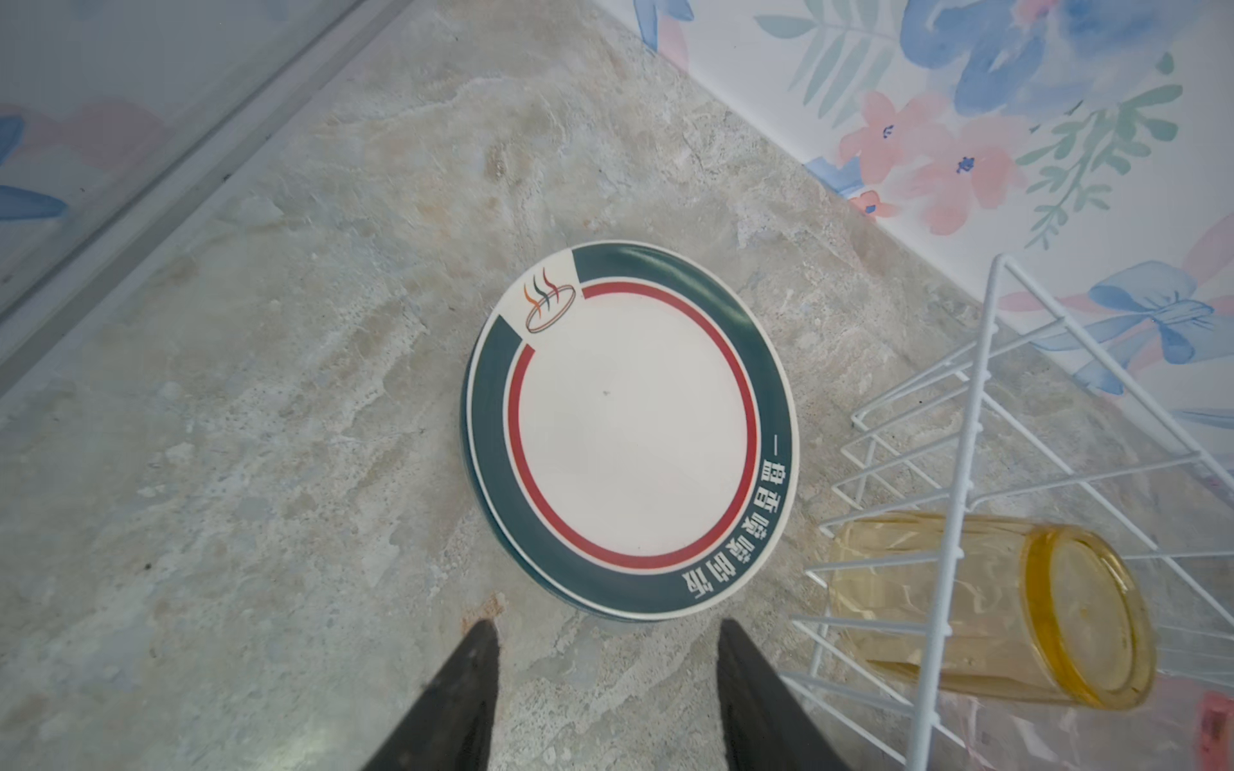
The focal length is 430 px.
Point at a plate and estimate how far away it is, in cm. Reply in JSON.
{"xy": [632, 419], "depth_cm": 23.2}
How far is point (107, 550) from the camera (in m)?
0.159
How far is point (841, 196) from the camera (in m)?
0.374
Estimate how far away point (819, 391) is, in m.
0.304
